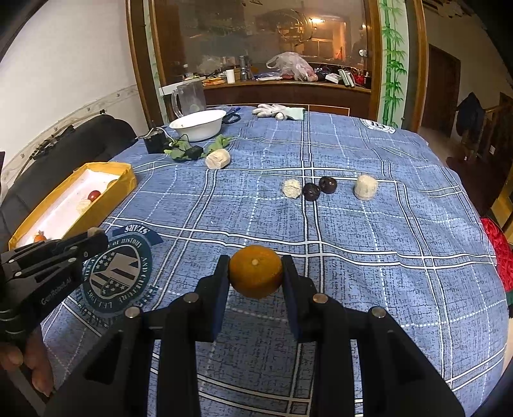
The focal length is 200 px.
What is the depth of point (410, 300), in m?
0.137
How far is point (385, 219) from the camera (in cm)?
22.1
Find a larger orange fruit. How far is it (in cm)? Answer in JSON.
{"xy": [255, 271], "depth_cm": 9.9}
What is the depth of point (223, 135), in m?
0.467
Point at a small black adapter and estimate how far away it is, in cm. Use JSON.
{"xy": [194, 152], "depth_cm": 36.7}
